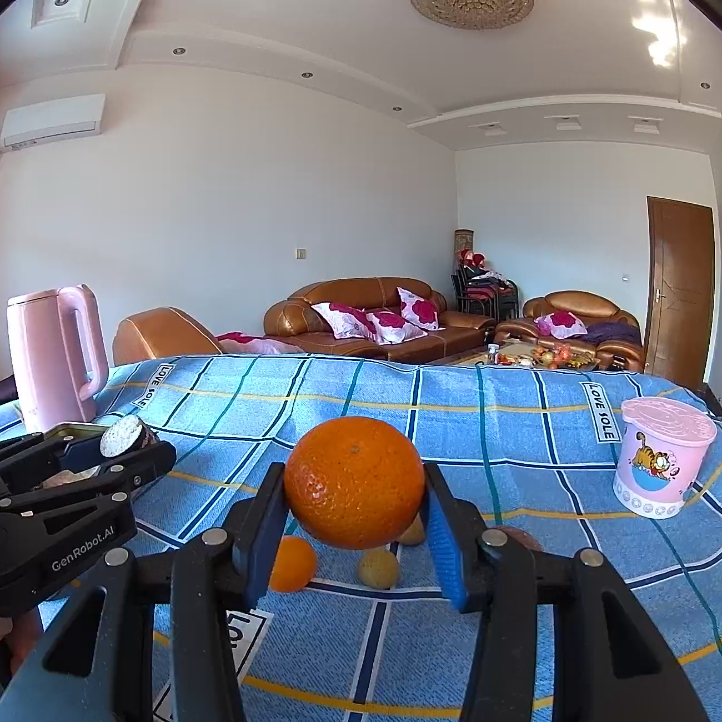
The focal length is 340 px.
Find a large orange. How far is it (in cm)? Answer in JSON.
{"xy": [354, 482], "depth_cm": 9.7}
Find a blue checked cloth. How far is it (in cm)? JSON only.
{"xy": [514, 434], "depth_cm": 33.4}
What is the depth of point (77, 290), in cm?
34.9
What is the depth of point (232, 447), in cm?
34.6
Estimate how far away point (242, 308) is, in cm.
250.6
